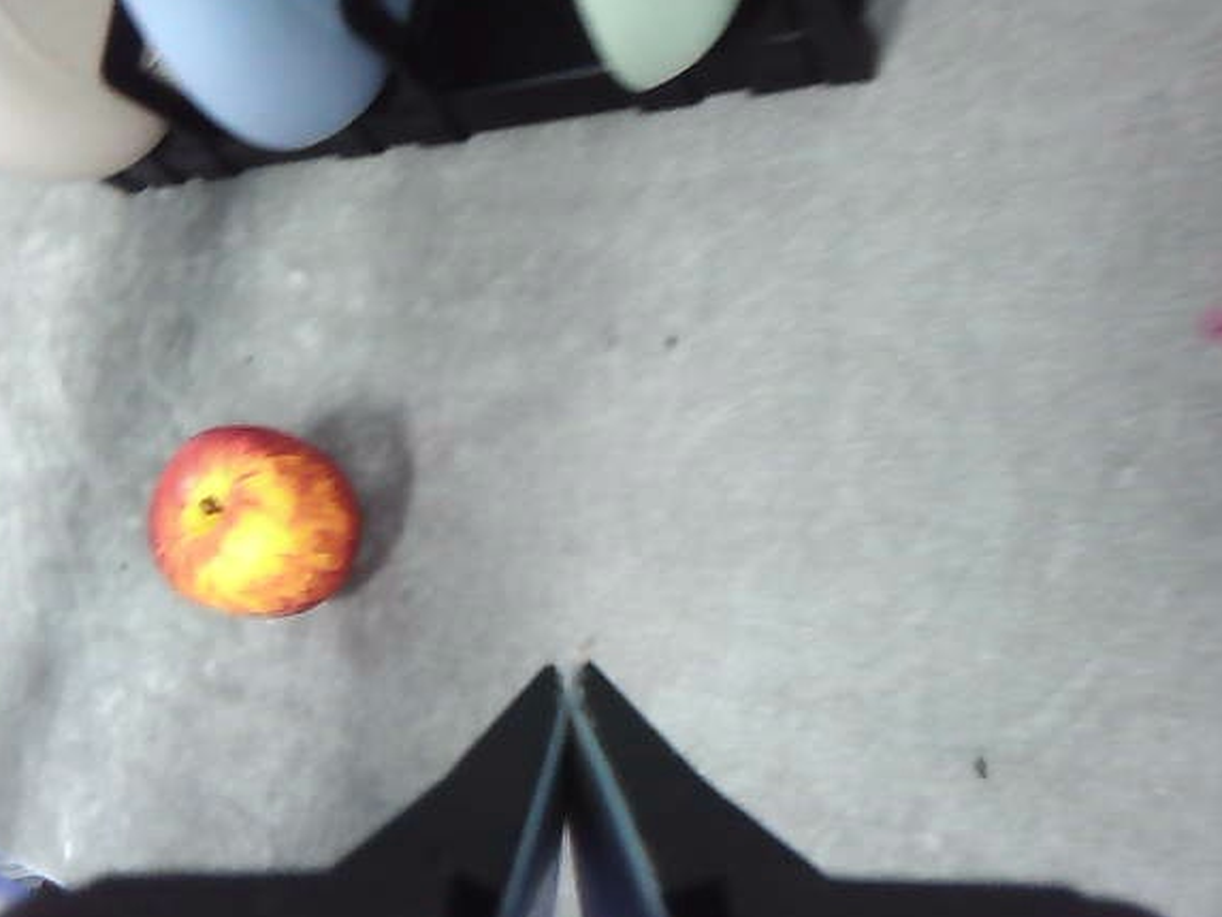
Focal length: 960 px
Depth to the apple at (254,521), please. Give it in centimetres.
34.3 cm
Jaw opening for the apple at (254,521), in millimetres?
77 mm
